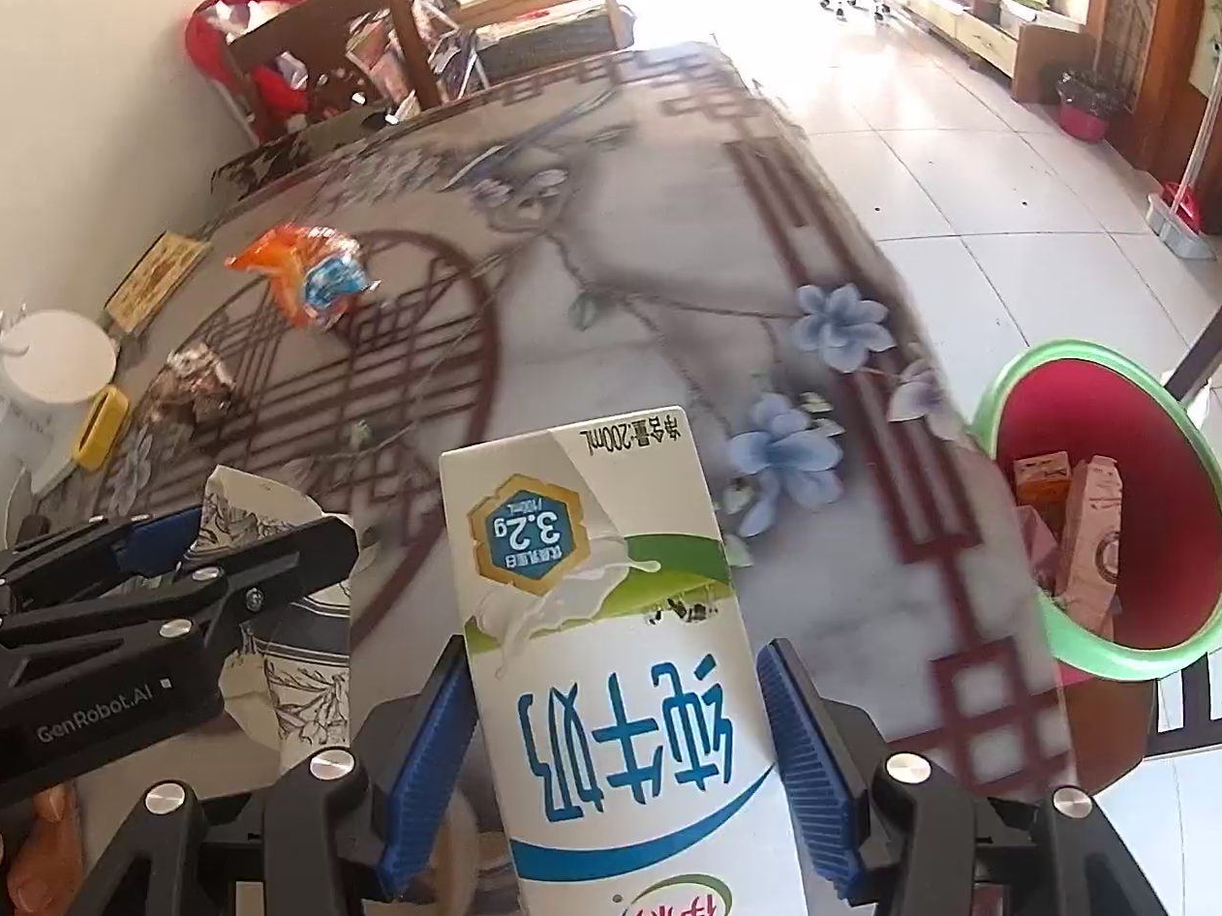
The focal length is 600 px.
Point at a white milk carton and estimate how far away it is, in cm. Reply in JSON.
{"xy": [613, 671], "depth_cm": 10.1}
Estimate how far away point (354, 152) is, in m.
0.57
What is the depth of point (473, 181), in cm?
45.2
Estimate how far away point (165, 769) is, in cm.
26.8
